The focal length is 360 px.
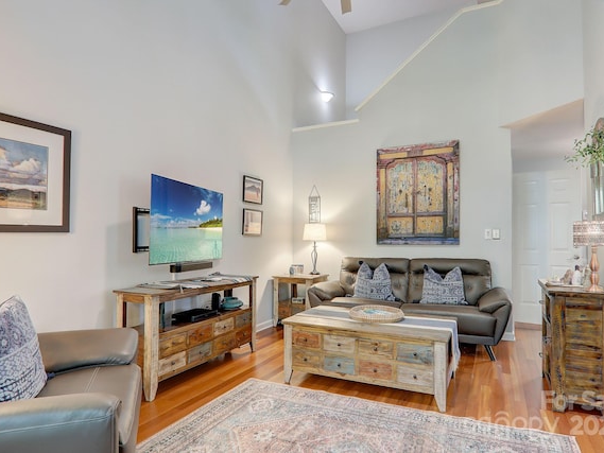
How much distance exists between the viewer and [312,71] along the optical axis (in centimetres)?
557

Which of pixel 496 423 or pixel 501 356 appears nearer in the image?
pixel 496 423

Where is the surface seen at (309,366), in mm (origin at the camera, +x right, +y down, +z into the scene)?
(58, 1055, 2747)

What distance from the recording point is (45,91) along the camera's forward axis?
2335 mm

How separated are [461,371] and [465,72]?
332 centimetres

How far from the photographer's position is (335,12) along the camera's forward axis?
19.6 ft

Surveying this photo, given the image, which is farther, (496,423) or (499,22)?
(499,22)

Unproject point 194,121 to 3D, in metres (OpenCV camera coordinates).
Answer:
(-1.02, -1.00, 3.50)

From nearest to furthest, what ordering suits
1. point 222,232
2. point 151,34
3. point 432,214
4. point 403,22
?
point 151,34 → point 222,232 → point 432,214 → point 403,22

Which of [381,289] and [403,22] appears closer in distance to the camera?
[381,289]

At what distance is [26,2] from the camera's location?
7.37 ft

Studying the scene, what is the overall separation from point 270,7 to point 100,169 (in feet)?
10.6

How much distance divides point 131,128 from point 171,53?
858 millimetres

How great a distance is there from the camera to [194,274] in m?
3.50

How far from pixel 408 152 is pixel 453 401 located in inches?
116

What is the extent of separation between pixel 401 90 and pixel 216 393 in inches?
156

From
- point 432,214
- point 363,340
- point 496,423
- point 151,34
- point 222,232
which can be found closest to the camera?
point 496,423

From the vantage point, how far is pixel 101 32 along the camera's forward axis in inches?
105

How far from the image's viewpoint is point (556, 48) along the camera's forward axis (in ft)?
11.3

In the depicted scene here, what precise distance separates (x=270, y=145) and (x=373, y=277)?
209 cm

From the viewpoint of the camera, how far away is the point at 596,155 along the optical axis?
2216mm

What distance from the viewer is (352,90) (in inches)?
257

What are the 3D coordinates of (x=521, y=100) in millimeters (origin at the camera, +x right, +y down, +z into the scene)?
(2315, -1329, 3782)
